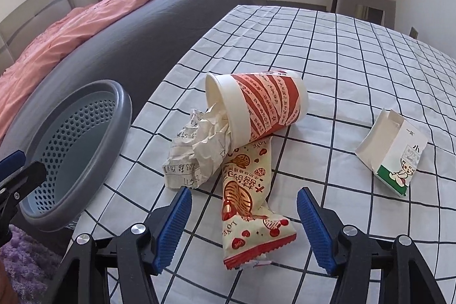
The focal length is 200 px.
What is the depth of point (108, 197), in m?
0.168
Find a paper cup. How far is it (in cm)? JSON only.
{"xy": [261, 103], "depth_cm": 15.6}
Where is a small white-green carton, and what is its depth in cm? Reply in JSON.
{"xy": [393, 146], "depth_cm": 15.2}
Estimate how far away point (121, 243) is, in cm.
6.0
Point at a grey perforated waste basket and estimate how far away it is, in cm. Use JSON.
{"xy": [79, 143], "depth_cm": 32.7}
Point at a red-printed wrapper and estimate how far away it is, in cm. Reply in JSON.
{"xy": [254, 231], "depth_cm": 11.0}
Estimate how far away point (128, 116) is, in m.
0.229
